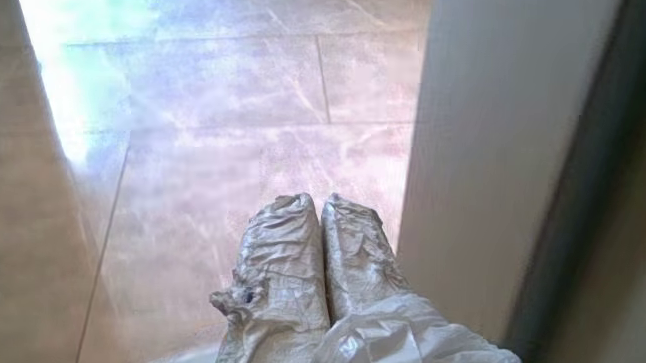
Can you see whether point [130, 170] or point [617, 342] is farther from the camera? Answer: point [130, 170]
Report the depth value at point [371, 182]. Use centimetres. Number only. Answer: 122.9
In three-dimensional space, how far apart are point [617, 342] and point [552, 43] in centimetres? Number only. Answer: 9.5
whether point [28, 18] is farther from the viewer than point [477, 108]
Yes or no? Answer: Yes.
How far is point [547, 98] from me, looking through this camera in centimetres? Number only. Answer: 22.0
